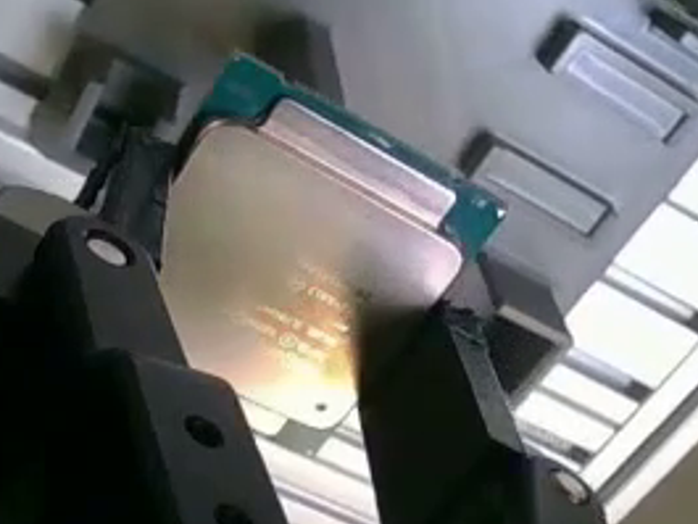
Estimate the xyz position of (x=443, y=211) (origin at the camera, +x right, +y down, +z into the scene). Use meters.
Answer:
(0.012, -0.007, 0.141)

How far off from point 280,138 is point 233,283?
0.068 feet

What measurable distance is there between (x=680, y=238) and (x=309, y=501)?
19.4 cm

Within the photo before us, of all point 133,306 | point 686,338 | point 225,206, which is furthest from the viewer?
point 686,338

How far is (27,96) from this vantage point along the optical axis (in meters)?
0.365

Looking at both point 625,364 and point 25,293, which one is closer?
point 25,293

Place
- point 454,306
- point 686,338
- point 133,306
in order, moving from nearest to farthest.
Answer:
point 133,306 → point 454,306 → point 686,338

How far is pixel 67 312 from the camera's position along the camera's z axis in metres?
0.095

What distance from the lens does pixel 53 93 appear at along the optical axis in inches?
14.28

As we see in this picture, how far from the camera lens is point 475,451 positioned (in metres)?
0.123

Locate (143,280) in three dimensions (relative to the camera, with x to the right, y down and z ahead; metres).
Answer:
(-0.021, 0.002, 0.105)

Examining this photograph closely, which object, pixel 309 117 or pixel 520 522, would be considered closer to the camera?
pixel 520 522

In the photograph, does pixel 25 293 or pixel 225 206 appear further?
pixel 225 206

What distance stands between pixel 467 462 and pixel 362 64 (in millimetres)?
260

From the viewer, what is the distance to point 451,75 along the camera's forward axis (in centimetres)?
37.2

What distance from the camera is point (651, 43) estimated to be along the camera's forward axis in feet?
1.223

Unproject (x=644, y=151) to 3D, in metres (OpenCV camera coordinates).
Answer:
(0.106, -0.040, 0.392)

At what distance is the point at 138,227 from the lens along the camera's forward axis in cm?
12.3

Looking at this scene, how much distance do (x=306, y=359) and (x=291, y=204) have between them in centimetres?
2.4

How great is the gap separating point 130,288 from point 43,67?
0.282 metres

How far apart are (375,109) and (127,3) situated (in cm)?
9.3

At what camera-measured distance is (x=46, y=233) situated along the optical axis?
10.9 centimetres

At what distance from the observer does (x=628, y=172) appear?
1.297 ft
